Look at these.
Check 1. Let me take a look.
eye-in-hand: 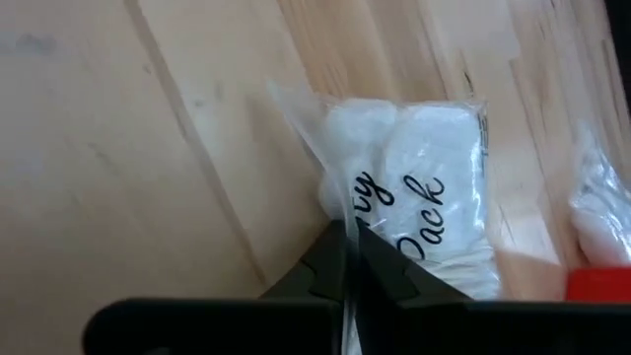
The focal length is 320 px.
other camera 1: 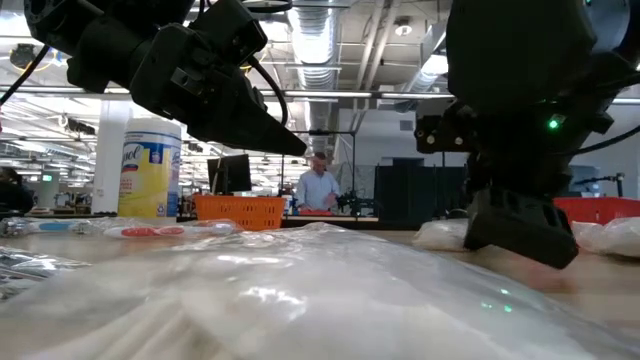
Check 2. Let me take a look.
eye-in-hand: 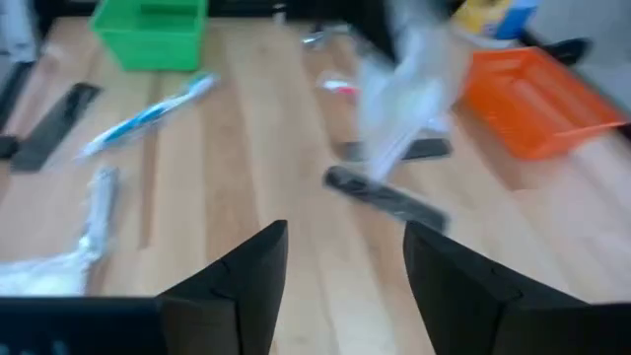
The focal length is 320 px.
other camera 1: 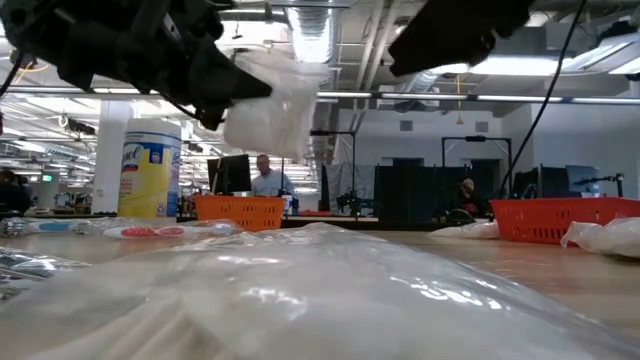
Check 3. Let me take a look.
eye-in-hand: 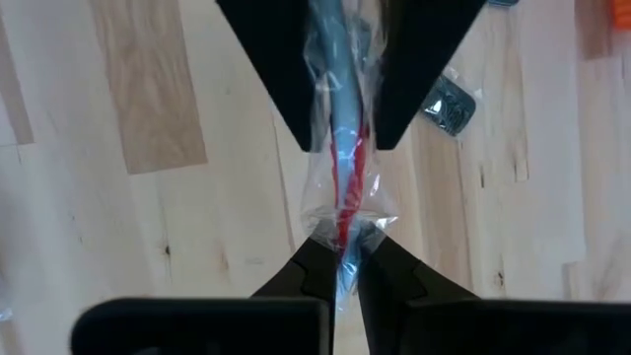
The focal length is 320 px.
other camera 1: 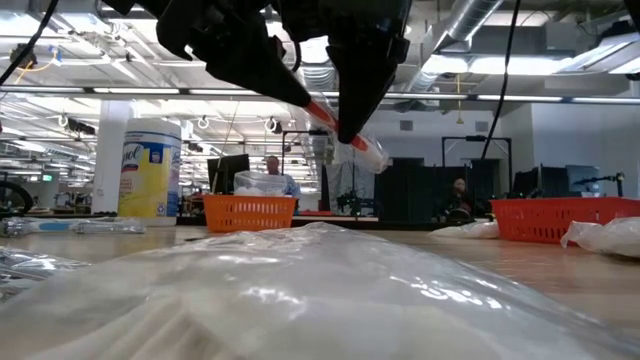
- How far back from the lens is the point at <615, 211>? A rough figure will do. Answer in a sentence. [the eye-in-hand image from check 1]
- The depth is 23 centimetres.
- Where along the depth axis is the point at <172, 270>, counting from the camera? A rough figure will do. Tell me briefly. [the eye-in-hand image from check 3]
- Roughly 20 centimetres from the viewpoint.
